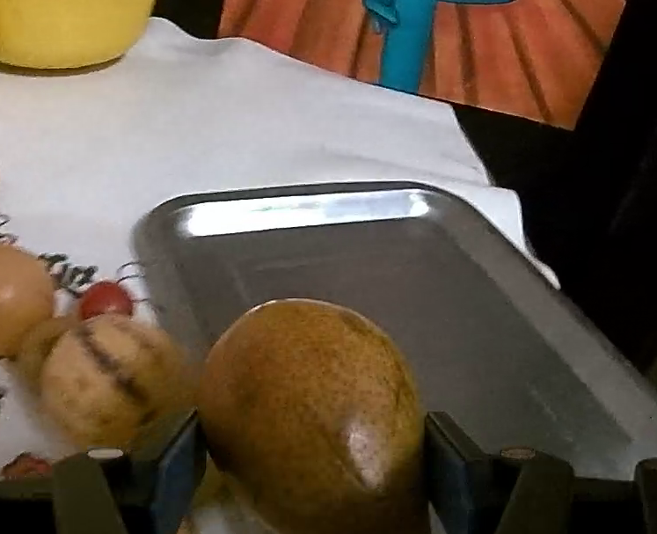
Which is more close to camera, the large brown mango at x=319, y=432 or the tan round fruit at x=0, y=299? The large brown mango is closest.
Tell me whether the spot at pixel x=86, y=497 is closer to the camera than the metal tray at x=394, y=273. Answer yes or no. yes
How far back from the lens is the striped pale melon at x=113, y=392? Approximately 0.191 meters.
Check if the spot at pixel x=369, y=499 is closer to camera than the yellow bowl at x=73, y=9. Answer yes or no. yes
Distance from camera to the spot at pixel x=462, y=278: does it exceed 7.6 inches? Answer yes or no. yes
